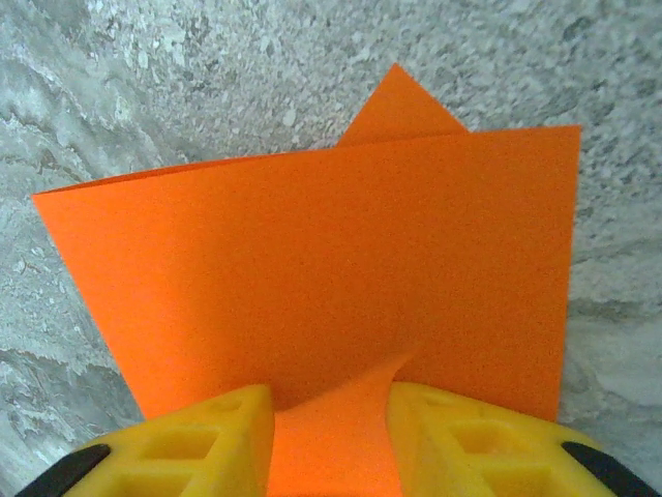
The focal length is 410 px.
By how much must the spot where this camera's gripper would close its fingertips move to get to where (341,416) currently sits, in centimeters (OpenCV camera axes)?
(0.1, 0.4, 0.2)

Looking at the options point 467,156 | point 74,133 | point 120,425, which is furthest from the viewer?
point 120,425

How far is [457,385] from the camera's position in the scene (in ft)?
0.265

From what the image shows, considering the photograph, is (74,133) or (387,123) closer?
(387,123)

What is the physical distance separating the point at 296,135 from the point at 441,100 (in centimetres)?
3.1

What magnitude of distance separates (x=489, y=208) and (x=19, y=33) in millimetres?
147

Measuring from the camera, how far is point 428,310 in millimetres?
78

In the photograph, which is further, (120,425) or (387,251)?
(120,425)

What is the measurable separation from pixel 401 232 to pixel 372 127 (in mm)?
20

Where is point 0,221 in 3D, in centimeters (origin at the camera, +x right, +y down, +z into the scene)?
(-14.5, -1.2, 17.4)

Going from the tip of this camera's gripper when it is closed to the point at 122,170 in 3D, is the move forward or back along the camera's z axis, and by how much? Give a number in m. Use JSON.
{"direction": "forward", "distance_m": 0.025}

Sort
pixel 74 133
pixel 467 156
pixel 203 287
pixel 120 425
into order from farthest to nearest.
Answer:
pixel 120 425 > pixel 74 133 > pixel 203 287 > pixel 467 156

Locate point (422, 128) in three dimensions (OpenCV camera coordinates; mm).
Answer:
(16, -21, 70)

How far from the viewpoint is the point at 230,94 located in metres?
0.089

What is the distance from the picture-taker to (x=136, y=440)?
65mm

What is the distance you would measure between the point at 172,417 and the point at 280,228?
40mm

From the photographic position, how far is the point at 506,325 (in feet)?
0.238

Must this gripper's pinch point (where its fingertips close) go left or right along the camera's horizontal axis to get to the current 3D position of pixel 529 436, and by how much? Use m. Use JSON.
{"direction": "right", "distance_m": 0.031}

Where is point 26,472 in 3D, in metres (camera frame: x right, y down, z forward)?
(-0.223, 0.163, 0.292)

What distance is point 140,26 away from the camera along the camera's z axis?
0.096 m

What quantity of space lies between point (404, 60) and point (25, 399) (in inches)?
11.24

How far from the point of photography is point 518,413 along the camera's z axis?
72mm

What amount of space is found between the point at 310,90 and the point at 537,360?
0.066 m

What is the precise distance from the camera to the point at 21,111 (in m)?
0.136

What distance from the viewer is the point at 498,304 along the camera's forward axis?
0.236ft

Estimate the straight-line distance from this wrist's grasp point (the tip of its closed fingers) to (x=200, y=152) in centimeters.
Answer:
6.8
